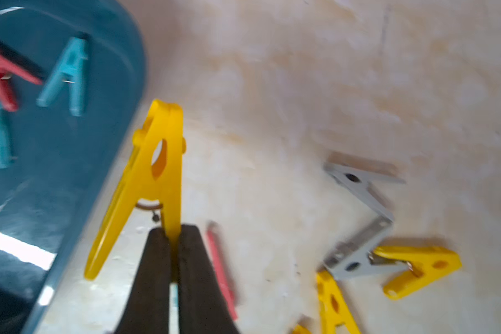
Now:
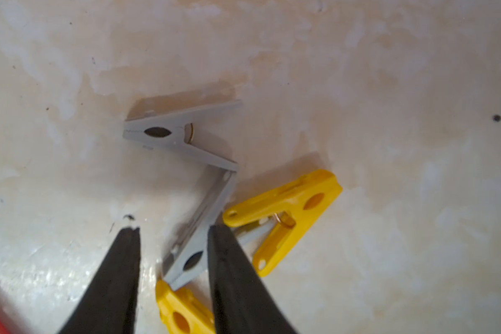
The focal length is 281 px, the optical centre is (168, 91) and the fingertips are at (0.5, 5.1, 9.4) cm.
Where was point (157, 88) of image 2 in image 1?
[349, 151]
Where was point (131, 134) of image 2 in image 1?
[336, 173]
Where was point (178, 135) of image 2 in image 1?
[364, 185]
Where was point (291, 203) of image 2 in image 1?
[424, 257]
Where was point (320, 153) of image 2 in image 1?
[445, 237]
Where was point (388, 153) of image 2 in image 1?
[496, 259]
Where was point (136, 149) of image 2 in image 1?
[328, 182]
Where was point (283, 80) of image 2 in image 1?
[430, 179]
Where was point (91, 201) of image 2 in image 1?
[291, 203]
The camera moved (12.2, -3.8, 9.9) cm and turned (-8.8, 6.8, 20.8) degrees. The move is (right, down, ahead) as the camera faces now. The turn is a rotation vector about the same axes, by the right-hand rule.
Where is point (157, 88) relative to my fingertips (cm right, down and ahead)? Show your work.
Match in image 1: (349, 151)
Lens distortion: small
Corrected for the turn = (349, 151) rotated by (8.8, -6.8, -20.8) degrees = (306, 48)
Parallax in x = 306 - 157 = 149 px
Pixels from centre = 306 - 168 = 138 px
Depth = (focal length × move right - pixels from centre × move ahead) / parallax = (281 × 12.2 - 138 × 9.9) / 149 = (3428.2 - 1366.2) / 149 = 2062 / 149 = 13.8 cm
Right of the camera = (x - centre x) × depth / focal length = (157 - 168) × 13.8 / 281 = -0.5 cm
Down from the camera = (y - centre y) × depth / focal length = (88 - 91) × 13.8 / 281 = -0.1 cm
From the fingertips = (right, down, depth) - fingertips = (-0.5, -0.1, 13.8) - (0.5, 5.1, 9.4) = (-1.0, -5.2, 4.4) cm
Between the fingers? no
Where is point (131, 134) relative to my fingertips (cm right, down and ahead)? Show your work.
Match in image 1: (336, 173)
Lens distortion: small
Corrected for the turn = (336, 173) rotated by (8.8, -6.8, -20.8) degrees = (301, 72)
Parallax in x = 301 - 131 = 170 px
Pixels from centre = 301 - 168 = 133 px
Depth = (focal length × move right - pixels from centre × move ahead) / parallax = (281 × 12.2 - 133 × 9.9) / 170 = (3428.2 - 1316.7) / 170 = 2111.5 / 170 = 12.4 cm
Right of the camera = (x - centre x) × depth / focal length = (131 - 168) × 12.4 / 281 = -1.6 cm
Down from the camera = (y - centre y) × depth / focal length = (134 - 91) × 12.4 / 281 = 1.9 cm
From the fingertips = (right, down, depth) - fingertips = (-1.6, 1.9, 12.4) - (0.5, 5.1, 9.4) = (-2.1, -3.2, 3.0) cm
Between the fingers? no
